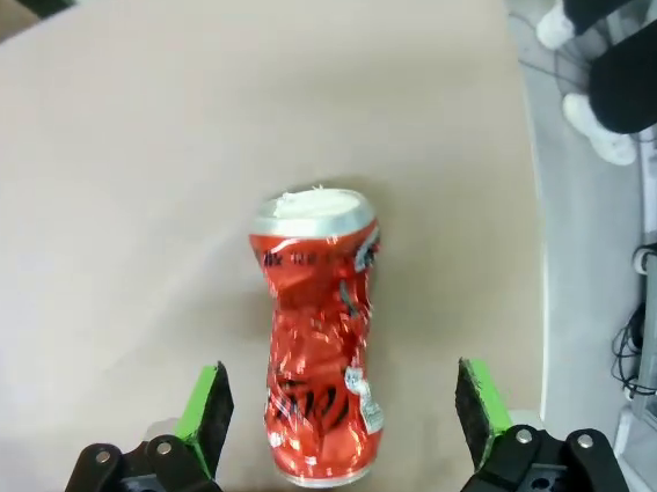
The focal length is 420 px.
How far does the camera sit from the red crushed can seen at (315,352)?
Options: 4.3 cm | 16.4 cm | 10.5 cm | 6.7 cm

16.4 cm

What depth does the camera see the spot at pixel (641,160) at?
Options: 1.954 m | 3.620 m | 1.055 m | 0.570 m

1.055 m

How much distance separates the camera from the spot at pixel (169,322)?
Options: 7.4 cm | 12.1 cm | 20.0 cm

20.0 cm

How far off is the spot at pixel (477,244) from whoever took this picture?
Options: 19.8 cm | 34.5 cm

19.8 cm

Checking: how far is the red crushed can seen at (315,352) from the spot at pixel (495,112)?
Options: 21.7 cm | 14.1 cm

14.1 cm

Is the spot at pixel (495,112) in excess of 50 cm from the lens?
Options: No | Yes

No

